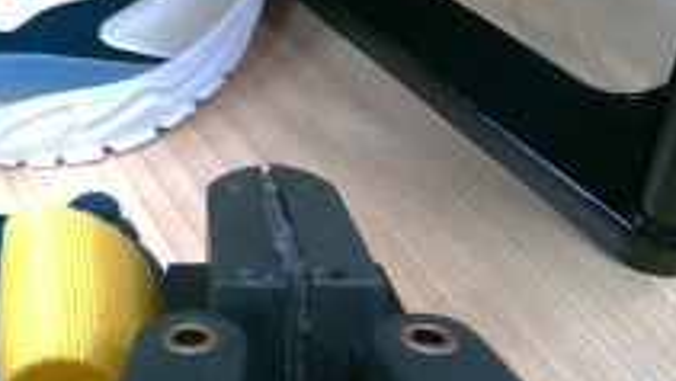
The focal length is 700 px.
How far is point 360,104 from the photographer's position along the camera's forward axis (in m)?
0.226

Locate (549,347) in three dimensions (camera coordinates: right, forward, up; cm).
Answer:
(4.8, 17.3, -3.6)

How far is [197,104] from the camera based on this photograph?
0.237 m

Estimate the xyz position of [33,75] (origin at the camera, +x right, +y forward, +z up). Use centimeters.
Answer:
(-9.4, 20.4, 3.6)

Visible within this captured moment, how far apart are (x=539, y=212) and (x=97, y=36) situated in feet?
0.447

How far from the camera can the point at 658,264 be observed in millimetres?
178

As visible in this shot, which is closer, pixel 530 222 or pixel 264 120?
pixel 530 222

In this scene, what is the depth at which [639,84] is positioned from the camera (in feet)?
0.709

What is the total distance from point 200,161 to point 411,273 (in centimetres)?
7.8

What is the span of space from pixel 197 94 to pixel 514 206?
0.104 m

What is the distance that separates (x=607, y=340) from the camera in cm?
17.3

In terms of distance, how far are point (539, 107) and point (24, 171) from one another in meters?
0.166

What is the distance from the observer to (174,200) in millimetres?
214

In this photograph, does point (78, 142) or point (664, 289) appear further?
point (78, 142)

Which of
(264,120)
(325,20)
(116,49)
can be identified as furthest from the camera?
(325,20)

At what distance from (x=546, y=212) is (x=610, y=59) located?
0.059m

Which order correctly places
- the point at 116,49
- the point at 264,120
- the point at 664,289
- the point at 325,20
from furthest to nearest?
1. the point at 325,20
2. the point at 264,120
3. the point at 116,49
4. the point at 664,289

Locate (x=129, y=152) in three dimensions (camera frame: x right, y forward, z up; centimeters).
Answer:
(-7.1, 22.9, 1.3)

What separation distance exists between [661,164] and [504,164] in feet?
0.155

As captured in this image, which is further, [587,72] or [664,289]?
[587,72]

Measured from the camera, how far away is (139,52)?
211 mm

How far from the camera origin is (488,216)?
0.644ft

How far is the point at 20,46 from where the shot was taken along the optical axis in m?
0.198
